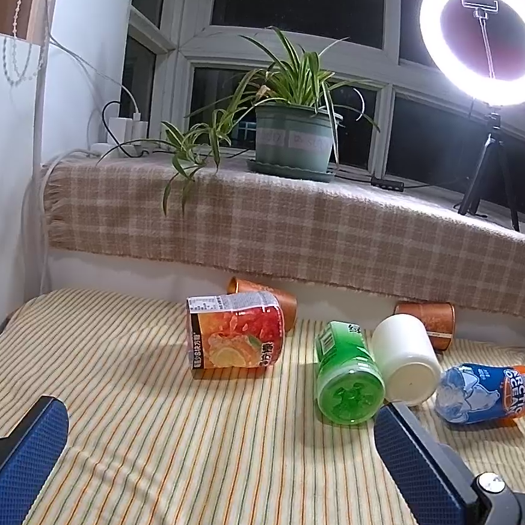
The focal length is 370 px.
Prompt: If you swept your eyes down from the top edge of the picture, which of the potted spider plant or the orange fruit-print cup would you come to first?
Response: the potted spider plant

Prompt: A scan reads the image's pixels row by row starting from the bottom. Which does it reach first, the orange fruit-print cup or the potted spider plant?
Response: the orange fruit-print cup

